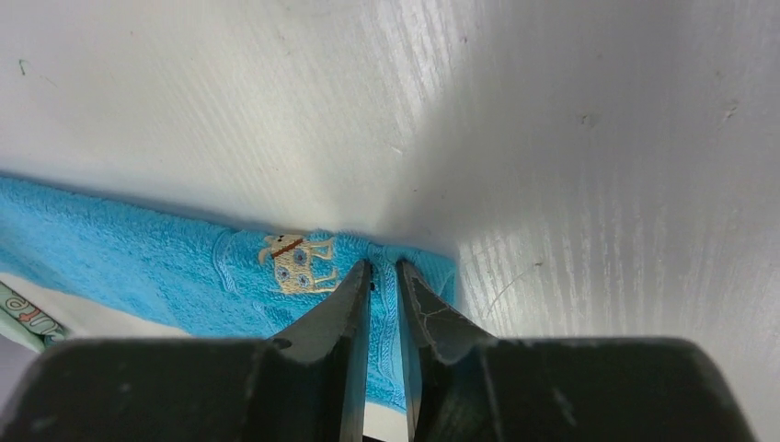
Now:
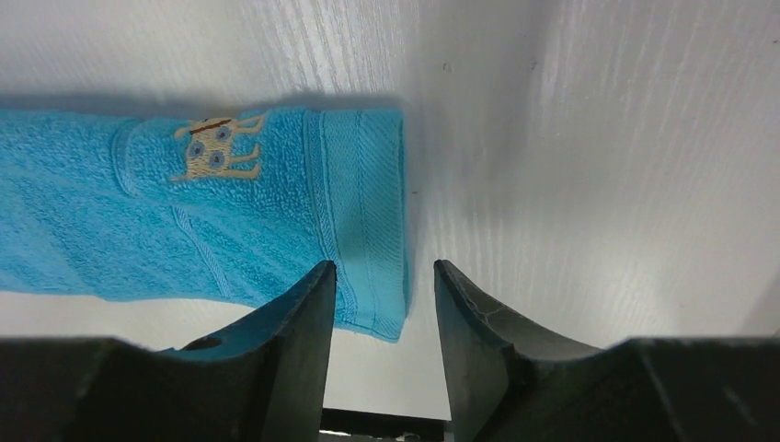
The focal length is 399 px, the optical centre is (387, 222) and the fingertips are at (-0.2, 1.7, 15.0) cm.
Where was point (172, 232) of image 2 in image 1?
[247, 307]
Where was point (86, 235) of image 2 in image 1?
[182, 292]
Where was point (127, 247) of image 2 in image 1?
[212, 308]
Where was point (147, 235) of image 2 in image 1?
[228, 304]
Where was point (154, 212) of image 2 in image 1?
[235, 292]
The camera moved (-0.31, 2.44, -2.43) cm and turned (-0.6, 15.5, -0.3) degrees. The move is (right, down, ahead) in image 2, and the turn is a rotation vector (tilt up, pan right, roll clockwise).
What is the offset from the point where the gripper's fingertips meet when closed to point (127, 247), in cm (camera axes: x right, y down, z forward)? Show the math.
Same point in image 1: (212, 308)
Lens distortion: small
Without the rotation = (212, 308) rotated by (0.6, -15.5, 0.3) degrees = (62, 317)
Parallax in y = 317 - 247 = 70 px
Pixels from centre = 317 - 222 = 95 px
Depth = (focal length * move down - pixels from centre * move ahead) / parallax = (399 * 2.44 - 95 * (-2.43)) / 70 = (973.56 - (-230.85)) / 70 = 1204.41 / 70 = 17.2 cm
Right of the camera ≈ -11.4 cm
Down from the camera ≈ 1.1 cm
Offset = (right, down, depth) - fingertips = (-11.4, 1.1, 17.2) - (-0.2, 1.7, 15.0) = (-11.2, -0.6, 2.2) cm
Is that point where the fingertips would close? no
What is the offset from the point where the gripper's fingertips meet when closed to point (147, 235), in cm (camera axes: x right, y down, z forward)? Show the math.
Same point in image 1: (228, 304)
Lens distortion: small
Without the rotation = (228, 304) rotated by (0.6, -15.5, 0.3) degrees = (84, 312)
Parallax in y = 312 - 235 = 77 px
Pixels from centre = 312 - 222 = 90 px
Depth = (focal length * move down - pixels from centre * move ahead) / parallax = (399 * 2.44 - 90 * (-2.43)) / 77 = (973.56 - (-218.7)) / 77 = 1192.26 / 77 = 15.5 cm
Right of the camera = (x - centre x) * depth / focal length = (147 - 387) * 15.5 / 399 = -9.3 cm
Down from the camera = (y - centre y) * depth / focal length = (235 - 222) * 15.5 / 399 = 0.5 cm
Offset = (right, down, depth) - fingertips = (-9.3, 0.5, 15.5) - (-0.2, 1.7, 15.0) = (-9.1, -1.2, 0.5) cm
Is that point where the fingertips would close? no
